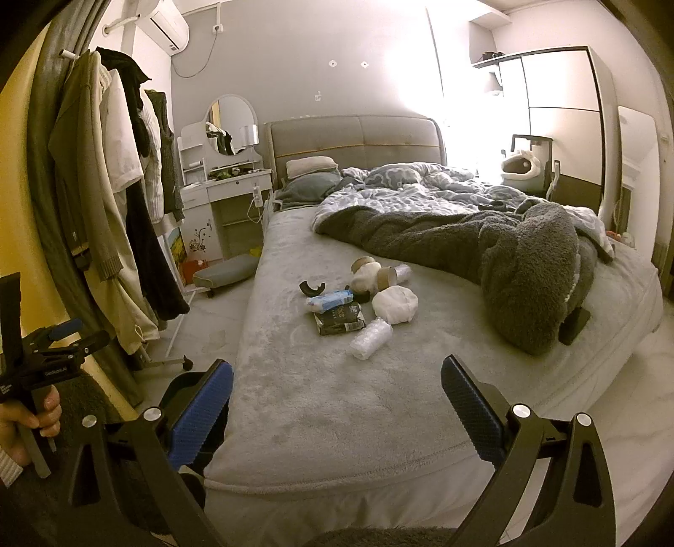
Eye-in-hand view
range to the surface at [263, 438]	0.24 metres.
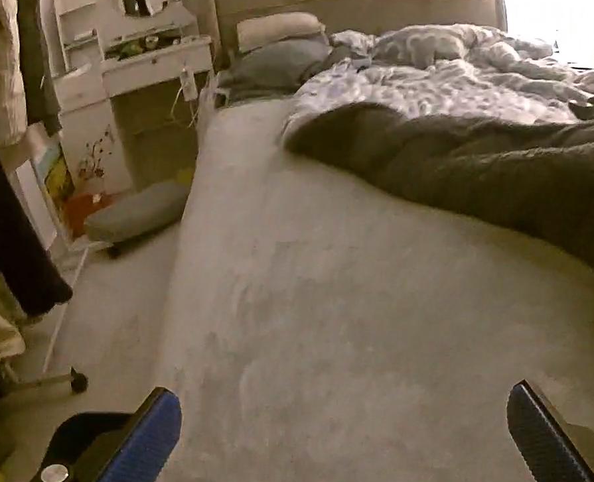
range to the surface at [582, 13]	1.61 metres.
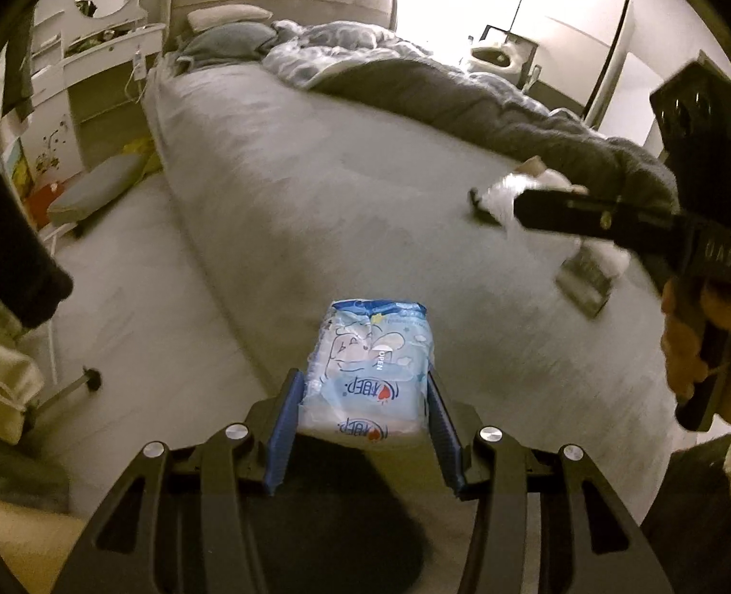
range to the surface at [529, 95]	1.50 metres.
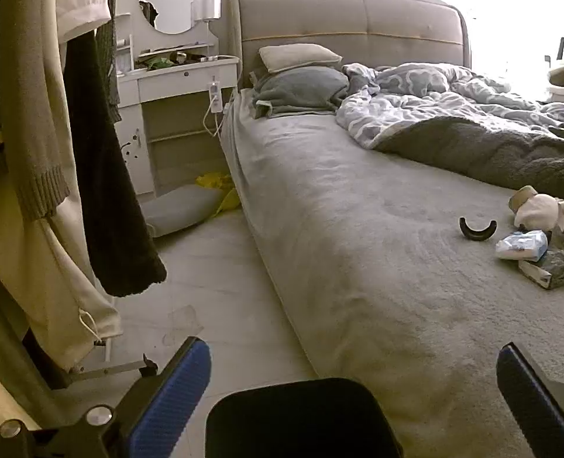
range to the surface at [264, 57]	1.58 metres.
